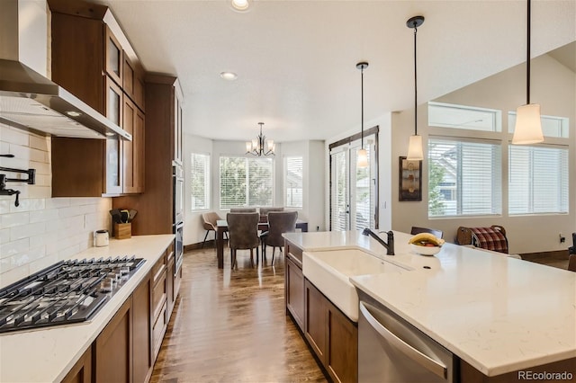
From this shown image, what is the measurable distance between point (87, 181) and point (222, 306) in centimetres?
206

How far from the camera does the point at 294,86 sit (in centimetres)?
314

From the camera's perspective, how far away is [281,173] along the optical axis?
7.24 m

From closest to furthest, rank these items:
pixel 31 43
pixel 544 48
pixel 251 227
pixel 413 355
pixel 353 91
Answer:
pixel 413 355, pixel 31 43, pixel 544 48, pixel 353 91, pixel 251 227

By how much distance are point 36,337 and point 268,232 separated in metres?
3.98

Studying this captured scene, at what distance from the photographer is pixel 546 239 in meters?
5.27

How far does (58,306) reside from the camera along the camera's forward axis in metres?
1.07

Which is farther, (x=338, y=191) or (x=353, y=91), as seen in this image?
(x=338, y=191)

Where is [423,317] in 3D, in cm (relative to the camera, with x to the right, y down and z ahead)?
(49, 46, 94)

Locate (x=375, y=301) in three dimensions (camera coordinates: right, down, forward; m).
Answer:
(0.42, 0.52, 1.22)

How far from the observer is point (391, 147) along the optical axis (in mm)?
4234

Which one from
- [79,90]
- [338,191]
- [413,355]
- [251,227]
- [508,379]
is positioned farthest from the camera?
[338,191]

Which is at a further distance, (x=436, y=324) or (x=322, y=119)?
(x=322, y=119)

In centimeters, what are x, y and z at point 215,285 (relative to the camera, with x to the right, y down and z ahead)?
(-106, 137, 374)

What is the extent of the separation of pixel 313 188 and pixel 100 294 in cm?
595

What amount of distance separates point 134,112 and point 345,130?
4339 millimetres

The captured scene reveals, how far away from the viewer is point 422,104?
4391 millimetres

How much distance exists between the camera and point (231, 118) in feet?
15.3

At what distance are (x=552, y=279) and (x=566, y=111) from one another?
21.3 feet

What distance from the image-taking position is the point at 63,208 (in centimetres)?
179

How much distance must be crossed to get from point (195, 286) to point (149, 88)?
8.71ft

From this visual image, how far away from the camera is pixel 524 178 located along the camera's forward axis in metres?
5.21

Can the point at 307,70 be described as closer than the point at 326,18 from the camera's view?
No
